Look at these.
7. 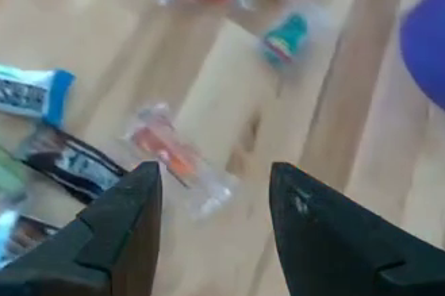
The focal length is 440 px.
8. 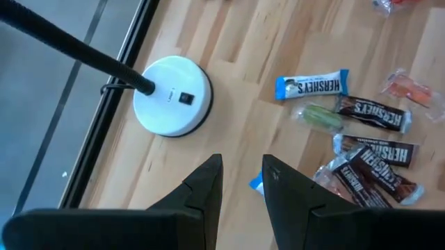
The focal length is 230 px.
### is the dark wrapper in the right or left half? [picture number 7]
left

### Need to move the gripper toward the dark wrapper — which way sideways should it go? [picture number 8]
right

